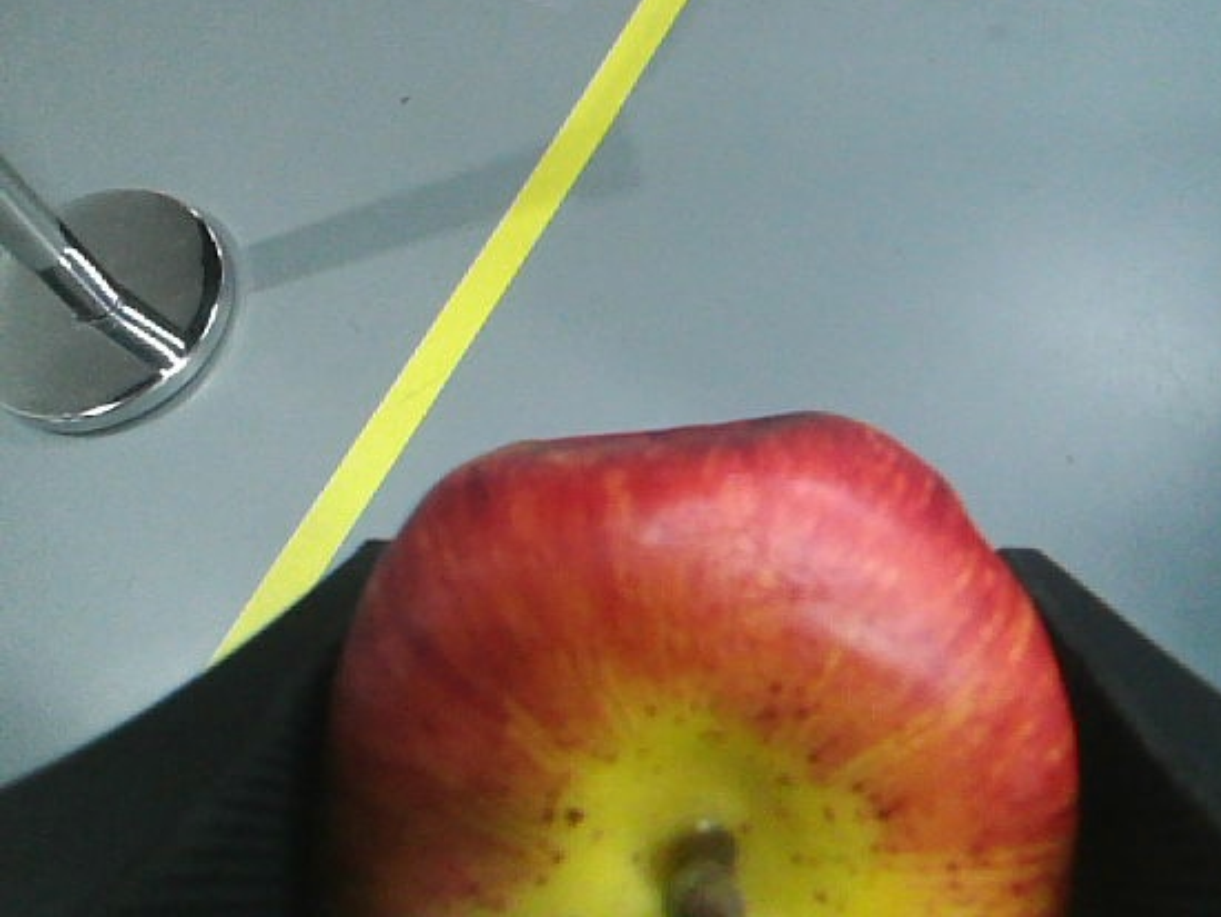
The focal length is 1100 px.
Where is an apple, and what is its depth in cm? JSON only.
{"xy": [702, 671], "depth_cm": 8.6}
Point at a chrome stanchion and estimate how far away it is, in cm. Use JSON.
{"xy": [116, 283], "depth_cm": 127.9}
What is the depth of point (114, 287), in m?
1.269
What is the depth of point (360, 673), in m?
0.089
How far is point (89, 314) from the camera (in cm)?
125.9
